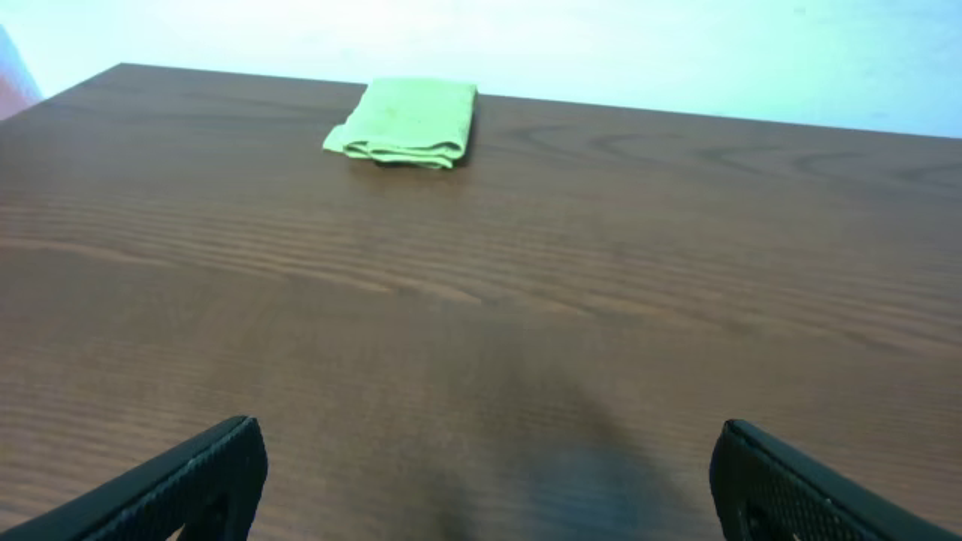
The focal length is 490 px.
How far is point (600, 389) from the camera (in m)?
0.280
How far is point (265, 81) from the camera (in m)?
0.592
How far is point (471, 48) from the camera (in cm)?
58.3
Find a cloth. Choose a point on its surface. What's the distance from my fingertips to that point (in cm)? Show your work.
Where the fingertips would meet: pixel (479, 444), depth ≈ 9.5 cm
Cloth: pixel (406, 126), depth ≈ 45.5 cm
Ahead = object depth - fingertip depth = 45.5 - 9.5 = 36.0 cm
Right of the fingertips ≈ -7.2 cm
Down from the fingertips ≈ -16.9 cm
Total distance = √(ahead² + right² + down²) = √(36.0² + (-7.2)² + (-16.9)²) = 40.4 cm
